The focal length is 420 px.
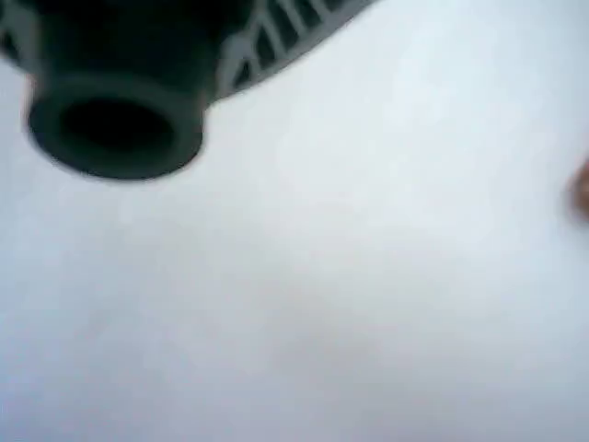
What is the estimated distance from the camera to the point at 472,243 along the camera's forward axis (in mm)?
190

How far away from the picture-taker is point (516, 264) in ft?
0.63

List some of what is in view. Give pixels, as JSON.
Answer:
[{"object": "black sleeve", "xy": [115, 125]}]

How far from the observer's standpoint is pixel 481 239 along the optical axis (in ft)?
0.62
